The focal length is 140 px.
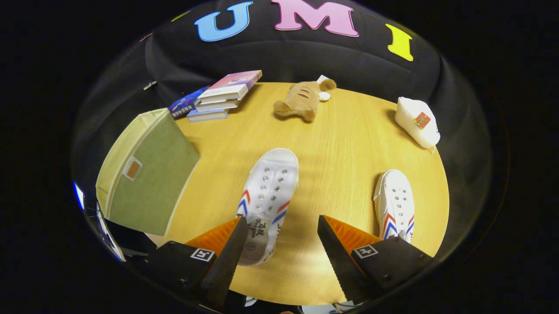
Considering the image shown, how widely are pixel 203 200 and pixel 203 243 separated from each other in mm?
215

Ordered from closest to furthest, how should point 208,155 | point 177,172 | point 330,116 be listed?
point 177,172 < point 208,155 < point 330,116

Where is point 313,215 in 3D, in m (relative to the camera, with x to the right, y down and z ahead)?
(0.052, 0.106, 0.233)

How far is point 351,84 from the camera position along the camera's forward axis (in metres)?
0.53

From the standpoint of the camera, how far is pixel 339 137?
34.4cm

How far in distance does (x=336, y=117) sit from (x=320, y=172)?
22.9 cm

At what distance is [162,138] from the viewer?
0.20 meters

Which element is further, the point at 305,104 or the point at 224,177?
the point at 305,104

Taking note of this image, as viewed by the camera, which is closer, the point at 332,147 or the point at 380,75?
the point at 332,147

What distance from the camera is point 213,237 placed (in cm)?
9.3

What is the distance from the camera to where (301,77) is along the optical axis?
56.5 centimetres

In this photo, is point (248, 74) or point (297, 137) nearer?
point (297, 137)

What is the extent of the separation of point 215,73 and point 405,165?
38.53 inches

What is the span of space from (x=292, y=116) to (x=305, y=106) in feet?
0.20

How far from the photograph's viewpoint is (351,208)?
0.758 feet

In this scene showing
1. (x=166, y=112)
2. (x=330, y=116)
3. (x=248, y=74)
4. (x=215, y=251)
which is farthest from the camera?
(x=248, y=74)

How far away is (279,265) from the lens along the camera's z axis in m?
0.18

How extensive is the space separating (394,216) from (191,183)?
0.43 meters

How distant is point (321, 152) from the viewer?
0.32m

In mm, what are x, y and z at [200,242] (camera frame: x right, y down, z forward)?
(-66, 72, 82)

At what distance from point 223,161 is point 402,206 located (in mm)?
397

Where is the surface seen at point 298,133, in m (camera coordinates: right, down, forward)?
(0.040, -0.086, 0.362)

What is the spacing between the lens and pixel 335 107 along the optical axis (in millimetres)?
430
